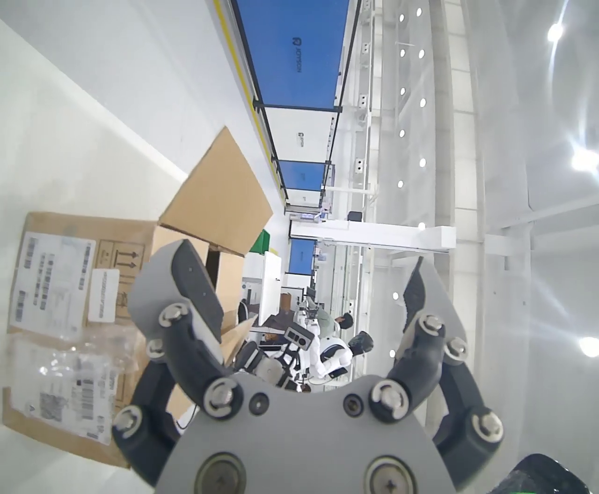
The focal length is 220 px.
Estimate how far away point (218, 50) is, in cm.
179.4
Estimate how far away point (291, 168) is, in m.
4.430
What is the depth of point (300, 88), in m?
2.547
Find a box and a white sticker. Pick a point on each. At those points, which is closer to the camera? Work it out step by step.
Box: at (221, 210), depth: about 31.7 cm
White sticker: at (105, 280), depth: about 19.5 cm
Depths: 19.5 < 31.7
Closer to the camera: white sticker
